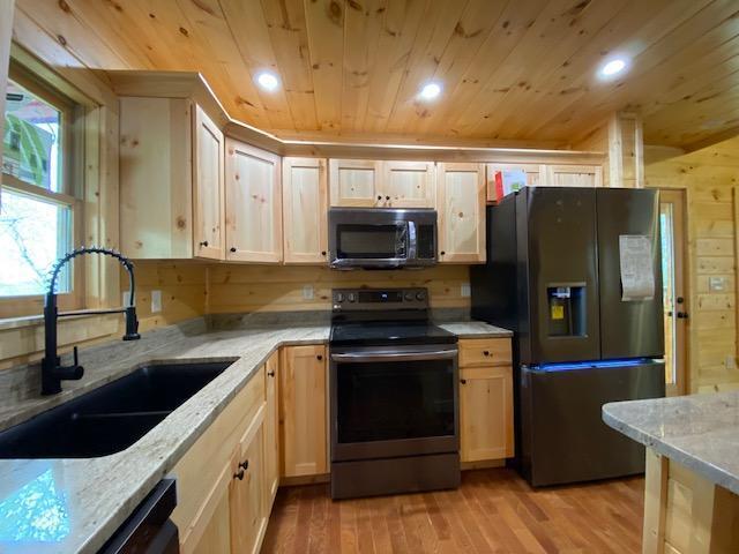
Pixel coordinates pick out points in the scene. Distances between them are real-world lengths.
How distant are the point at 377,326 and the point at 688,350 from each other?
291 centimetres

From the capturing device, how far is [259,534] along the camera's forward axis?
4.41 feet

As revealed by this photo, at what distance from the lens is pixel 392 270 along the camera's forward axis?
252 centimetres

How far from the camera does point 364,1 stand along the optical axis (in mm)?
1344

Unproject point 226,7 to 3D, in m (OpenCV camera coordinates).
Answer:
(-0.64, -1.21, 1.38)

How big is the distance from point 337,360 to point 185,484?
1.10m

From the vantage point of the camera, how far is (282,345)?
187 cm

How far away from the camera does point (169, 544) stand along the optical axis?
0.62 metres

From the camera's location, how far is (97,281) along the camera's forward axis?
1396 millimetres

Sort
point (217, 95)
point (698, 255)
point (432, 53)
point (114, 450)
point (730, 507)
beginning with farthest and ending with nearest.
1. point (698, 255)
2. point (217, 95)
3. point (432, 53)
4. point (114, 450)
5. point (730, 507)

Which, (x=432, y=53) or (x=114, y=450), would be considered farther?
(x=432, y=53)

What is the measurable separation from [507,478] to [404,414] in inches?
32.6

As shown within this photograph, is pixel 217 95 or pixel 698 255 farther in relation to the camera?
pixel 698 255

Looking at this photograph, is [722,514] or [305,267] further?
[305,267]

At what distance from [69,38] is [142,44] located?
17.2 inches

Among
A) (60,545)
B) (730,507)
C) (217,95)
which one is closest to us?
(60,545)

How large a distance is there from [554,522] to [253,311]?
7.51ft

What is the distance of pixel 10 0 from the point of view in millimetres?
602

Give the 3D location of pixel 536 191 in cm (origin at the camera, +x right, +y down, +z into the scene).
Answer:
(100, -52, 185)

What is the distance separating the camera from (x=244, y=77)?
1879 millimetres

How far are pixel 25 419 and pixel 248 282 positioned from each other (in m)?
1.60

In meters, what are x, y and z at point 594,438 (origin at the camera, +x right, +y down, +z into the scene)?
(1.37, 0.98, 1.88)

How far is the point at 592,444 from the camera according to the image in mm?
1882
